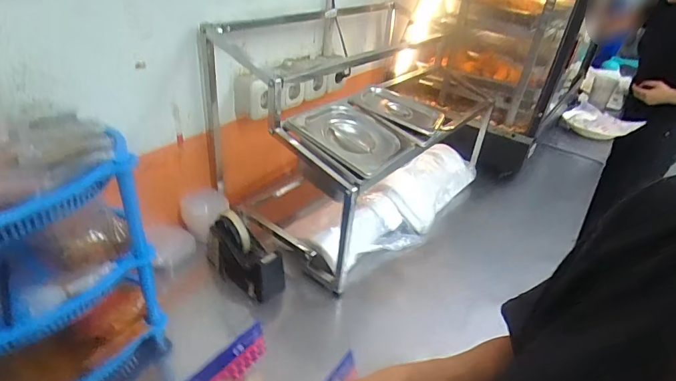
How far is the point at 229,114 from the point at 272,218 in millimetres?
240

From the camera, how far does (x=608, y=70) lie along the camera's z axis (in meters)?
1.833

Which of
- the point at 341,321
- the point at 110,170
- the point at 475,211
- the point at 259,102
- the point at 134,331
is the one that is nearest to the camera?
the point at 110,170

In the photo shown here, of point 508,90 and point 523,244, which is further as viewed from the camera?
point 508,90

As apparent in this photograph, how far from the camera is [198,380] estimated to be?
1.402 ft

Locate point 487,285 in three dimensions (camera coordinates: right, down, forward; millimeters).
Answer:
(283, 179, 785)

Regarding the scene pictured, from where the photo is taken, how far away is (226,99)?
2.739 feet

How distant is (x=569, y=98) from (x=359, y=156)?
3.441 ft

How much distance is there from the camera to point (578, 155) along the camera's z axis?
1.271 metres

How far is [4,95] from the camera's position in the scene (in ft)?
1.668

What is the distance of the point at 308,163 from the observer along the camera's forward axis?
2.123 ft

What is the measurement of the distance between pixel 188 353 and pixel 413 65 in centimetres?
90.8

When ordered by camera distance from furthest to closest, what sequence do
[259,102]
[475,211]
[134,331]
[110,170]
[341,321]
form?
1. [475,211]
2. [259,102]
3. [341,321]
4. [134,331]
5. [110,170]

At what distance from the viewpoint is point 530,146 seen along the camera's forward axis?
41.53 inches

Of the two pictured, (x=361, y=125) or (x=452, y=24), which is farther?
(x=452, y=24)

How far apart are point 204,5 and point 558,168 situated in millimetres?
1068

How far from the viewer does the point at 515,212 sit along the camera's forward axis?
3.397 feet

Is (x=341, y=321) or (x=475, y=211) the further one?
(x=475, y=211)

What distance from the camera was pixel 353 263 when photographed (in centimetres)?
78.6

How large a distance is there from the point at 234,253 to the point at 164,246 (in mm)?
133

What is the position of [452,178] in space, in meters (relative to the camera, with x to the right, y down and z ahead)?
(0.267, -0.027, 0.966)

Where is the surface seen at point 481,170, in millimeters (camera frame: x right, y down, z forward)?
(365, -50, 1054)

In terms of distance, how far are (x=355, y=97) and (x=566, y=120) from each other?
919 millimetres
